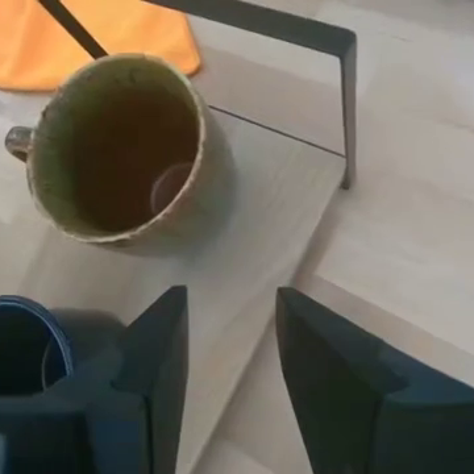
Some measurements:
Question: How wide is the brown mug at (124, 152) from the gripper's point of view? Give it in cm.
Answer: 10.0 cm

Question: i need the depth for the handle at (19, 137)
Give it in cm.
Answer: 25.3 cm

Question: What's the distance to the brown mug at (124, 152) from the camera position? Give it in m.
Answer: 0.279 m

